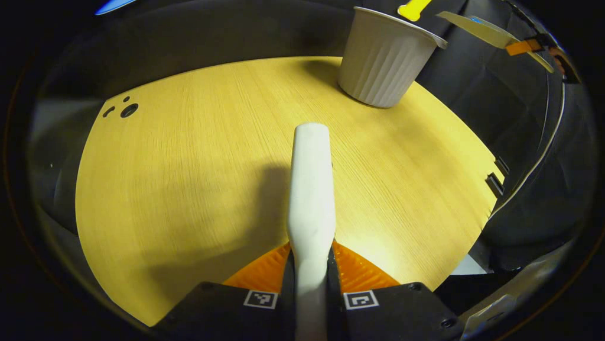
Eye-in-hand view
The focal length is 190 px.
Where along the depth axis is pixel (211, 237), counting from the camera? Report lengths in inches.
Maybe 7.7 in.
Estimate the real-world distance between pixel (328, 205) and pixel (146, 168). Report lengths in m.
Close to 0.281 m.
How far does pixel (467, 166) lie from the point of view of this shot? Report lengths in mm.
Depth: 339 mm.
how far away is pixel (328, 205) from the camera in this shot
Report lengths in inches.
That's 5.0 in.
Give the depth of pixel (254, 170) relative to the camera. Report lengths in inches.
Maybe 10.1 in.
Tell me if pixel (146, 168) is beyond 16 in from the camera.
No.
